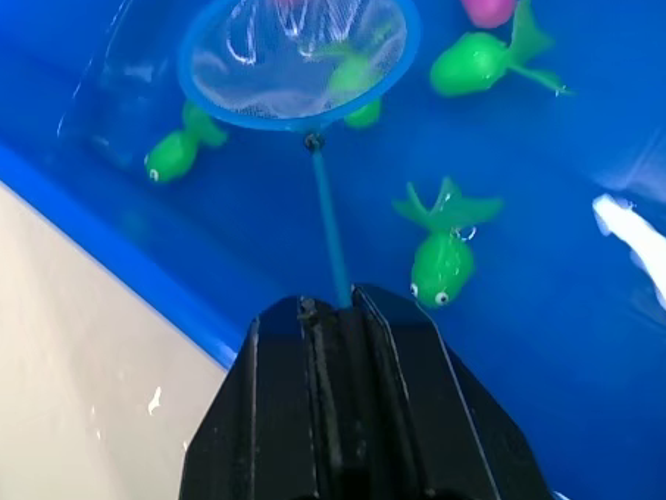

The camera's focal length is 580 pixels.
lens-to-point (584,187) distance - 0.169 metres
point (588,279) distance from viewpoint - 0.166 metres
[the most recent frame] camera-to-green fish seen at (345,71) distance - 0.171 metres
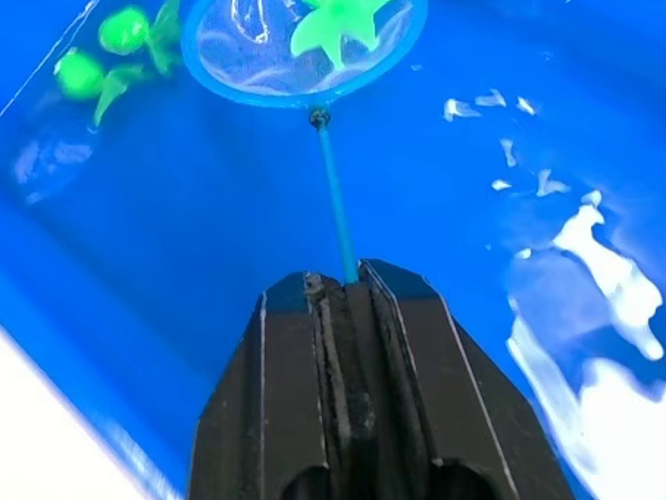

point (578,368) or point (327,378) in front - point (327,378)
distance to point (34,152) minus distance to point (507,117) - 0.033 metres
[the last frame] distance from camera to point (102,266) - 0.190 metres
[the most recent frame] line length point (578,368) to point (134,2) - 0.197 metres
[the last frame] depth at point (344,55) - 0.171 metres
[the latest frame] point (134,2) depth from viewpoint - 0.214 metres
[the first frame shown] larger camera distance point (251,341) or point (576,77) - point (576,77)
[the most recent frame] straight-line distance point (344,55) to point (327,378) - 0.128 metres
